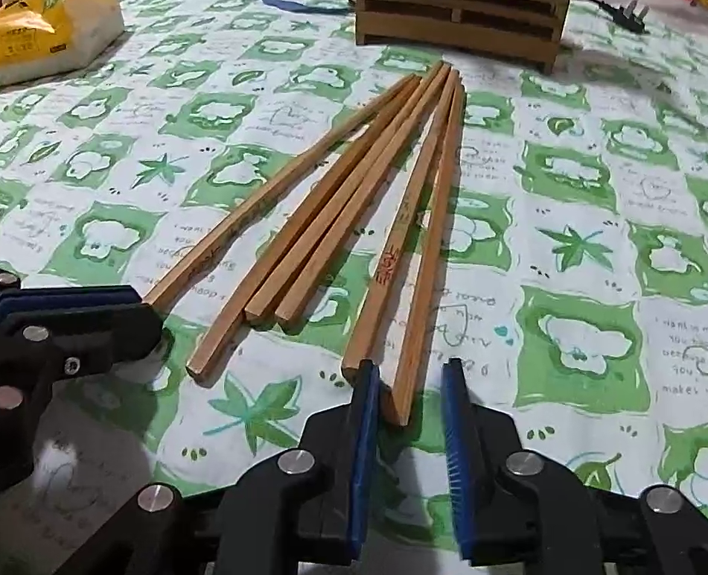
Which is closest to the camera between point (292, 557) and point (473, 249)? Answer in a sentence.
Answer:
For point (292, 557) versus point (473, 249), closer to the camera is point (292, 557).
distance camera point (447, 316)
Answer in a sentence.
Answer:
Point (447, 316) lies at roughly 5.6 inches from the camera.
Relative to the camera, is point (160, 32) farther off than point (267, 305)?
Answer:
Yes
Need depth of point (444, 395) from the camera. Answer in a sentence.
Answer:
Point (444, 395) sits 4.6 inches from the camera.
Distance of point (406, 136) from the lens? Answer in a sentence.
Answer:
In this image, the depth of point (406, 136) is roughly 8.0 inches.
